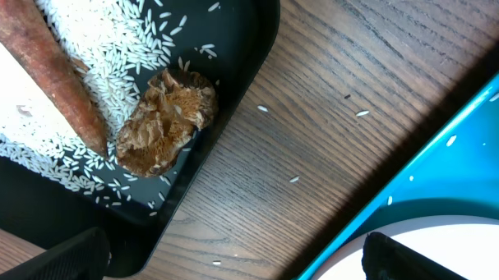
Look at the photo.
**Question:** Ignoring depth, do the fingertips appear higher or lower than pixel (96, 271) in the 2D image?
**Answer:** The fingertips are higher in the 2D image.

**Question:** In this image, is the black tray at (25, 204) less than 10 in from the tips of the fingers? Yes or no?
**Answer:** yes

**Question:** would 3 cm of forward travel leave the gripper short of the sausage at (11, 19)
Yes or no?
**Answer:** yes

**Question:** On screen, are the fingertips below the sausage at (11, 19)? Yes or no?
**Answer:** Yes.

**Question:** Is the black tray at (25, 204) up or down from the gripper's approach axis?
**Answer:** The gripper should go down.

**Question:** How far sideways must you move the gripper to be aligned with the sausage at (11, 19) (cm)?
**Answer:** About 10.7 cm to the left, I think.

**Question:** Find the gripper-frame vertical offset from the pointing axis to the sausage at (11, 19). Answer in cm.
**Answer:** Move 7.2 cm up.

